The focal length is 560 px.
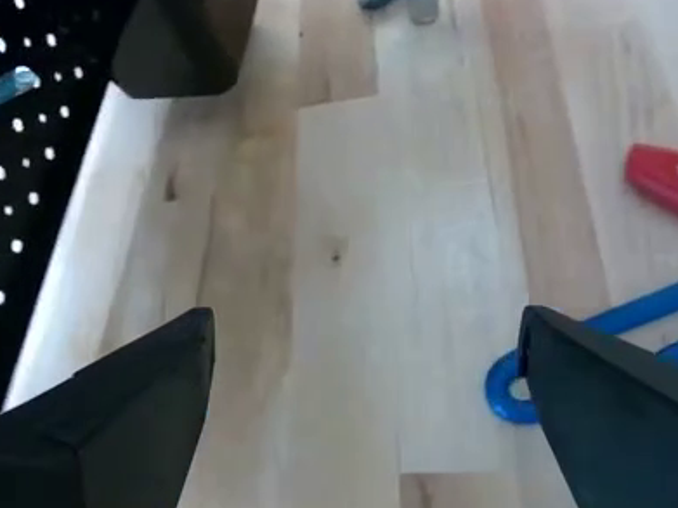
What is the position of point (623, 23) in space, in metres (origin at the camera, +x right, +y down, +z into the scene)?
(0.123, -0.100, 0.240)

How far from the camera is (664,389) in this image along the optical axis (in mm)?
72

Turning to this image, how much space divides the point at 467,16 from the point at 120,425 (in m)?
0.249

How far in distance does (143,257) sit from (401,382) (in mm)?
129

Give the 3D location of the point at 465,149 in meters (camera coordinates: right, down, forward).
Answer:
(0.053, -0.044, 0.237)

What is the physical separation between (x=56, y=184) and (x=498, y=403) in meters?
0.195

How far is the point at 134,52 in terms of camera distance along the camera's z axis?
251mm

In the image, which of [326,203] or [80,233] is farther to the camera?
[80,233]

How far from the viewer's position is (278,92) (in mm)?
269

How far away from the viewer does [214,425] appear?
0.221 metres

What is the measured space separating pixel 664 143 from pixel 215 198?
7.41 inches

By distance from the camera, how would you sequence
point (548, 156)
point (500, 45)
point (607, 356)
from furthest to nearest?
1. point (500, 45)
2. point (548, 156)
3. point (607, 356)

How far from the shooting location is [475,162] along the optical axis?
0.768 feet

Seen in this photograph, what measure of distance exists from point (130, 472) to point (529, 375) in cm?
7.0

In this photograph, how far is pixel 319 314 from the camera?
0.227 metres

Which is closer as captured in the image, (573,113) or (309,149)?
(573,113)

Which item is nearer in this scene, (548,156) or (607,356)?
(607,356)

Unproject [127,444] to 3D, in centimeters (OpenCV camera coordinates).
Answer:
(-2.6, 2.3, 6.8)

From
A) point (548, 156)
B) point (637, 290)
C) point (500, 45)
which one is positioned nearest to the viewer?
point (637, 290)

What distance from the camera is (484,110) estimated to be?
0.241 metres

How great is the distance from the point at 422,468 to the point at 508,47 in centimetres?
18.1

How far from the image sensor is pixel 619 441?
7.9 cm

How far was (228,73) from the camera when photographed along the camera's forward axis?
26.5 centimetres
